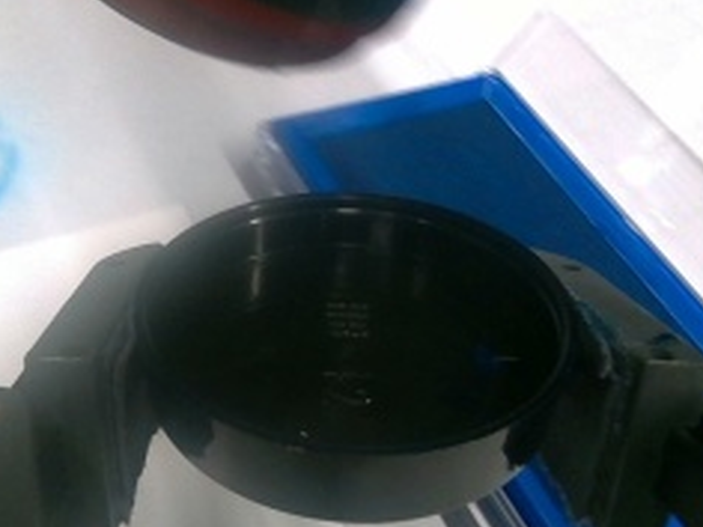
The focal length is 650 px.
What's the range from the camera to pixel (546, 486)?
Answer:
about 138 mm
Going by depth from the camera, is pixel (105, 352) the nearer one relative to pixel (171, 52)? Reply YES or NO.
Answer:
YES
distance camera pixel (564, 296)
Answer:
about 92 mm
Pixel (546, 486) and pixel (171, 52): distance?
Answer:
about 162 mm
Which of pixel (52, 227) and pixel (284, 233) is the camera farther from?
Answer:
pixel (52, 227)
